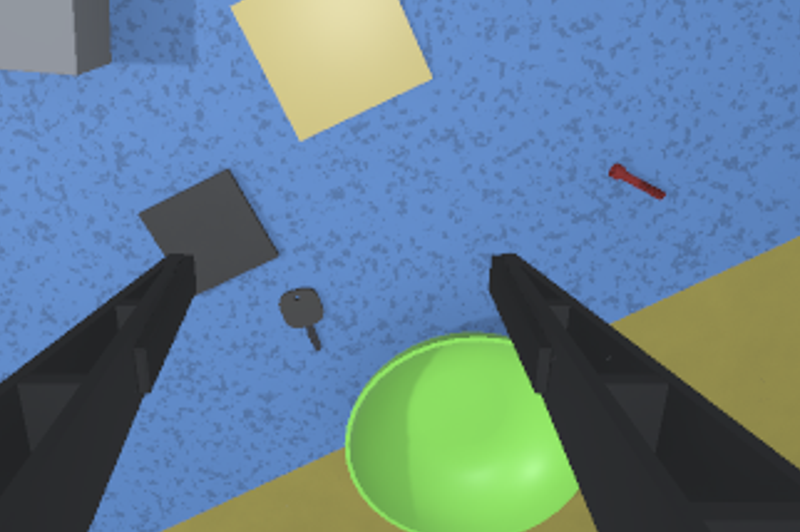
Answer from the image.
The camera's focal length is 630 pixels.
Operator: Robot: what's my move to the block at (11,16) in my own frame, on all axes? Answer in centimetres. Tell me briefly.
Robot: Shift 16.6 centimetres to the left, 4.0 centimetres up and 20.2 centimetres forward.
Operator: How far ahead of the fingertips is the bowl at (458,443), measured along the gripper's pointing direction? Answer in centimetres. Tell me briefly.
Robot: 24.2 centimetres ahead.
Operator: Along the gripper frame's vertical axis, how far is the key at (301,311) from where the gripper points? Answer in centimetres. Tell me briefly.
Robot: Jog 15.3 centimetres down.
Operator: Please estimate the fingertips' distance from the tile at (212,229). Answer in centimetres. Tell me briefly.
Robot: It's 27.5 centimetres.
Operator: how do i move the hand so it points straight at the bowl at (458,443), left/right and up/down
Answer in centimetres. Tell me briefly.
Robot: Move 8.3 centimetres to the right and 25.9 centimetres down.
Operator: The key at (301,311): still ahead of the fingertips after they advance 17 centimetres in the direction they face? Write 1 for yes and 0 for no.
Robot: 1
